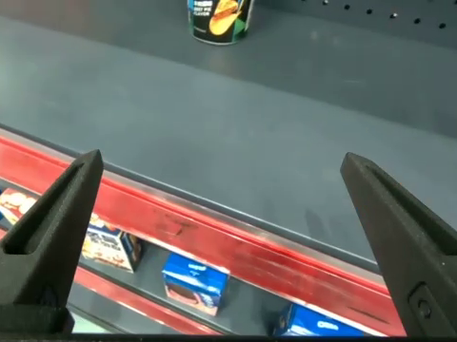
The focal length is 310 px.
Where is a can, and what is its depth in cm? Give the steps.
Location: (219, 17)
Edges: (189, 22), (248, 22)
Span in the image = 248 − 189 = 59 px
True span ≈ 6.6 cm
Distance = focal length × true span ÷ span in the image = 310 × 6.6 ÷ 59 = 34.7 cm
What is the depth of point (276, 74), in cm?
32.7
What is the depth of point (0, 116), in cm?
27.7
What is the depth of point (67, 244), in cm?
9.0
